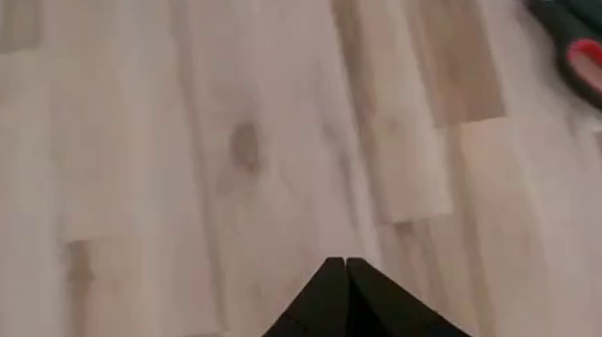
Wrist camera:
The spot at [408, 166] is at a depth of 25.1 cm.
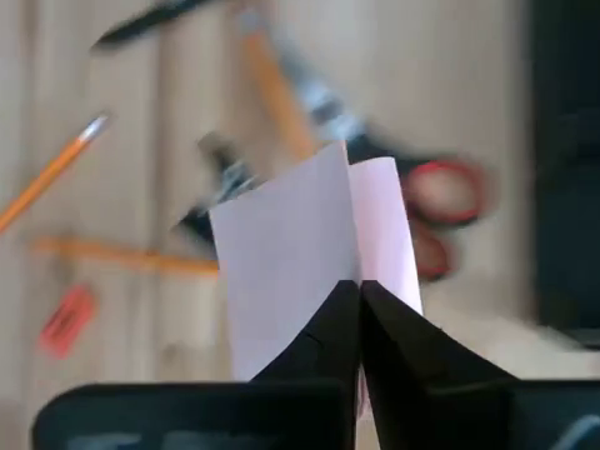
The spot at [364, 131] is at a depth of 23.6 cm.
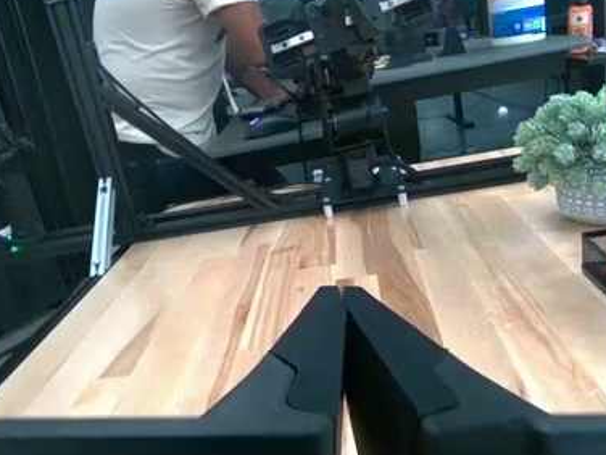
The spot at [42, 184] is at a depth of 258.2 cm.
